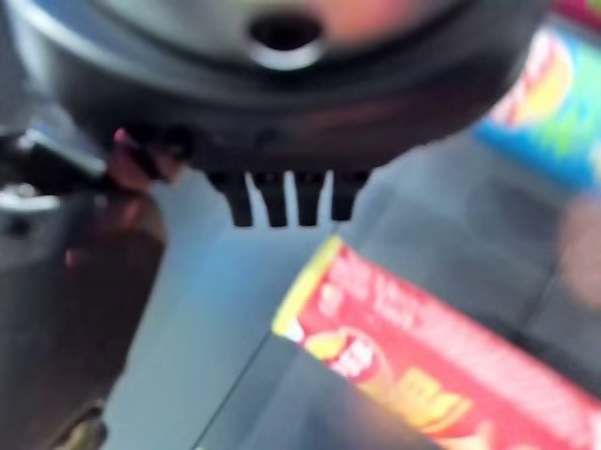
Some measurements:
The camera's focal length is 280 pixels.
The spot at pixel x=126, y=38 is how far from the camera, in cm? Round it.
4 cm
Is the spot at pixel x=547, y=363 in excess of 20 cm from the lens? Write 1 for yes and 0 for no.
1
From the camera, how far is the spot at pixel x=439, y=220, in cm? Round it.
32 cm
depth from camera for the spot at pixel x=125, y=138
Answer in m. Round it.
0.06 m
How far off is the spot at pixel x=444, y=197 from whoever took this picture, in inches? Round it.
13 in
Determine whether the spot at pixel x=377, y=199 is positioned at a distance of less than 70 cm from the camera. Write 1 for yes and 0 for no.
1
